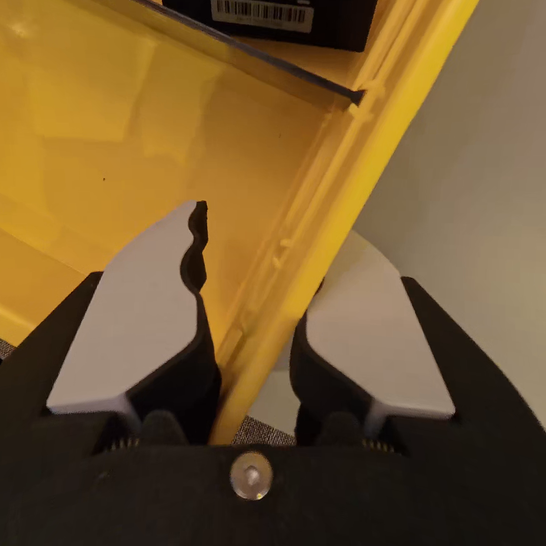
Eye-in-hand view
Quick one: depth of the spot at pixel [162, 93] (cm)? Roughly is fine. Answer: 15cm
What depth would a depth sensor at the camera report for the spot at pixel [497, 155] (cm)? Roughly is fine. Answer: 16cm
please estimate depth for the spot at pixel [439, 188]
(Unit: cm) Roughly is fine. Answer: 16cm
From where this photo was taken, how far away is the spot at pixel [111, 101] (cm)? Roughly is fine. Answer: 16cm
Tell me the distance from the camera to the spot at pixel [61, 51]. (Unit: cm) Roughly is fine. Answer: 15cm
